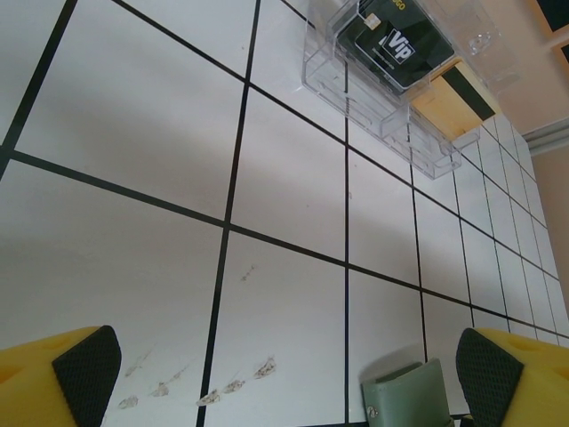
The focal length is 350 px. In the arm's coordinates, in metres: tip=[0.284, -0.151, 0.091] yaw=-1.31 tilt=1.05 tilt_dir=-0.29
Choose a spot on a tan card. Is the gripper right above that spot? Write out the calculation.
Tan card: at (444, 98)
Spot straight below the gripper: (158, 346)
Offset right in the image: about 0.216 m
Offset up in the image: about 0.216 m
Image right, in the arm's axes = (cos(yaw), sin(yaw)) = (cos(-1.31), sin(-1.31)) = (0.258, -0.966)
Image up, in the arm's axes = (-sin(yaw), cos(yaw)) = (0.966, 0.258)
Move = offset right * image right + offset up * image up = 0.216 * (0.258, -0.966) + 0.216 * (0.966, 0.258) = (0.264, -0.153) m
New position = tip + move = (0.284, -0.151) + (0.264, -0.153) = (0.548, -0.304) m
Distance to move = sqrt(0.264^2 + (-0.153)^2) = 0.305 m
Lined up (within 0.02 m)? 0.305 >= 0.02, so no
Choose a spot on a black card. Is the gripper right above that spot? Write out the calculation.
Black card: at (396, 49)
Spot straight below the gripper: (158, 346)
Offset right in the image: about 0.139 m
Offset up in the image: about 0.223 m
Image right, in the arm's axes = (cos(yaw), sin(yaw)) = (cos(-1.31), sin(-1.31)) = (0.258, -0.966)
Image up, in the arm's axes = (-sin(yaw), cos(yaw)) = (0.966, 0.258)
Move = offset right * image right + offset up * image up = 0.139 * (0.258, -0.966) + 0.223 * (0.966, 0.258) = (0.251, -0.077) m
New position = tip + move = (0.284, -0.151) + (0.251, -0.077) = (0.535, -0.228) m
Distance to move = sqrt(0.251^2 + (-0.077)^2) = 0.263 m
Lined up (within 0.02 m)? 0.263 >= 0.02, so no
